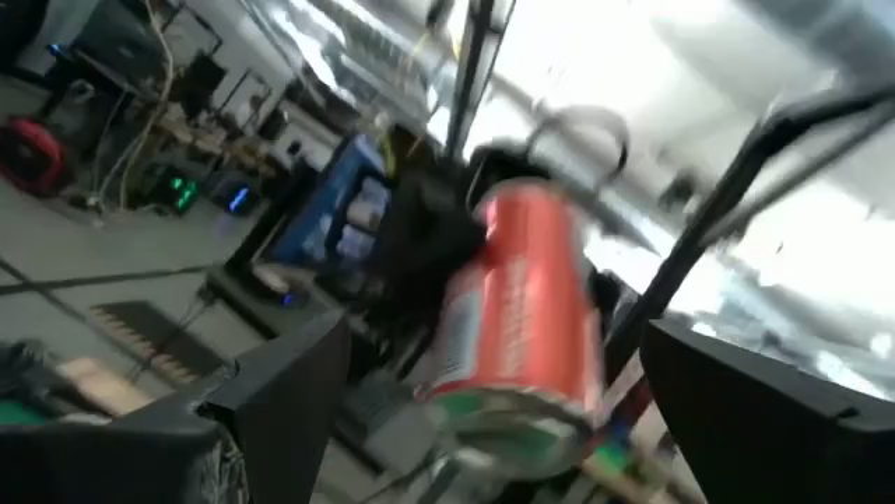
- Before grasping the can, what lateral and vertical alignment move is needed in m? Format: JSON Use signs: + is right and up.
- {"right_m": 0.014, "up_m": -0.028}
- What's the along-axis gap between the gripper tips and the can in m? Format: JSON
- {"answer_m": 0.035}
